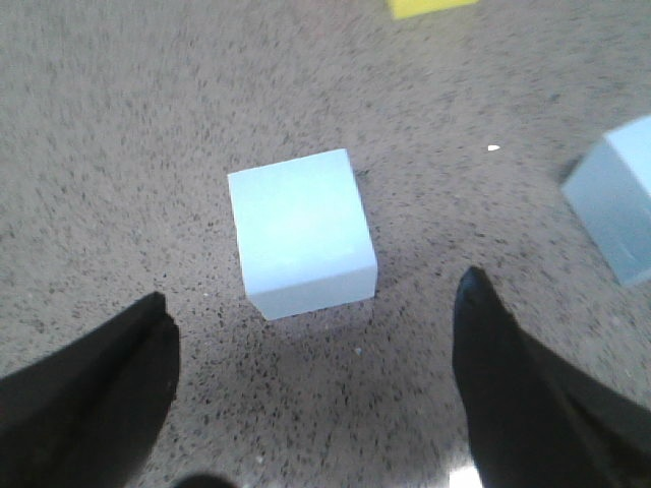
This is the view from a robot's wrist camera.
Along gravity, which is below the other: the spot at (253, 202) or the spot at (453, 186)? the spot at (453, 186)
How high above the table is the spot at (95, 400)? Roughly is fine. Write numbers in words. eighteen centimetres
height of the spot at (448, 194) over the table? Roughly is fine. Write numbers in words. zero centimetres
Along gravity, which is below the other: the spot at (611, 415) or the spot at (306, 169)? the spot at (306, 169)
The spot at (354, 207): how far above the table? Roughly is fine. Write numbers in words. six centimetres
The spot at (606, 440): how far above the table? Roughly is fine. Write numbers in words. nineteen centimetres
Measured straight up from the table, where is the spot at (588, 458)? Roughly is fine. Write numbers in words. nineteen centimetres
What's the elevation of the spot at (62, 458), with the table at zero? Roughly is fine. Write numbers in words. nineteen centimetres
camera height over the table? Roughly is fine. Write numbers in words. twenty-six centimetres
